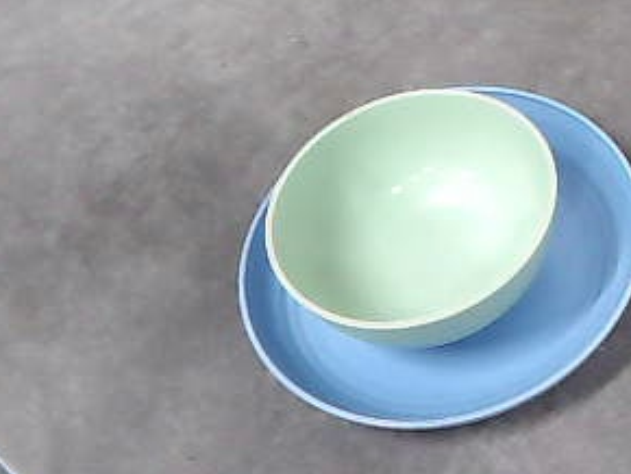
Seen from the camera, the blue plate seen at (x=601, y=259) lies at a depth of 445 millimeters.
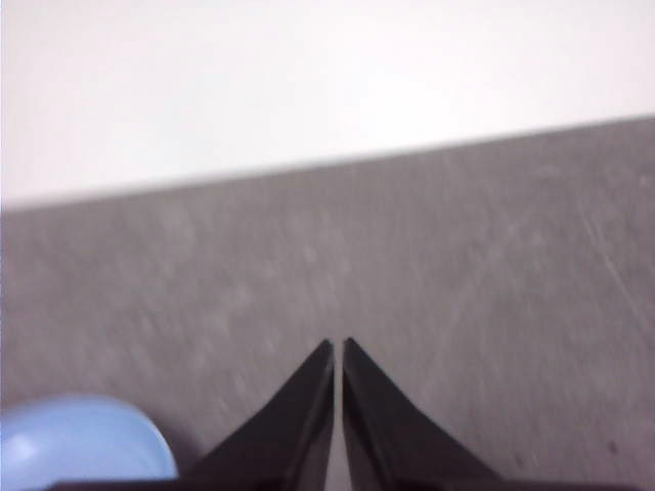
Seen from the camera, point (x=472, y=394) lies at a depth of 301 millimeters.
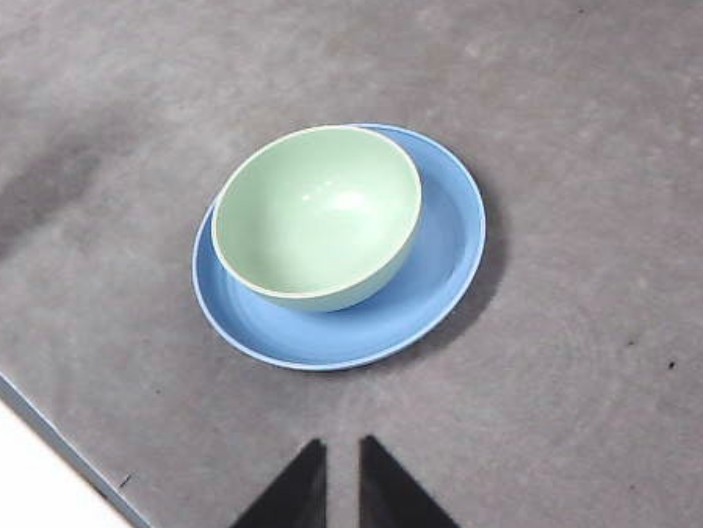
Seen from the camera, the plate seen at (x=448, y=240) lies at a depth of 462 millimeters.
